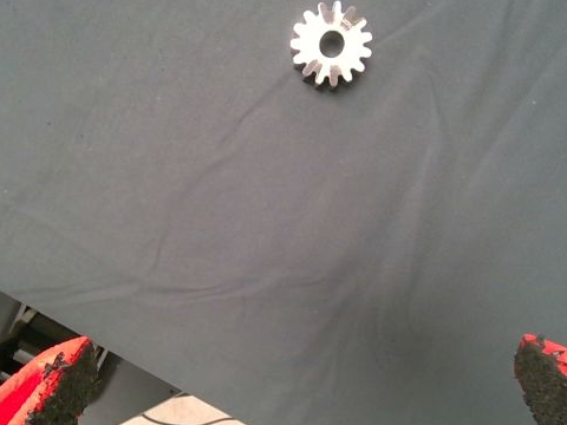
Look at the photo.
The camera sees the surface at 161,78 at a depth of thirteen inches.
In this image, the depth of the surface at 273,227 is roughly fourteen inches.
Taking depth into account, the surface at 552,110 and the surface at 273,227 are eight inches apart.
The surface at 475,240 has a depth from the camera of fourteen inches.
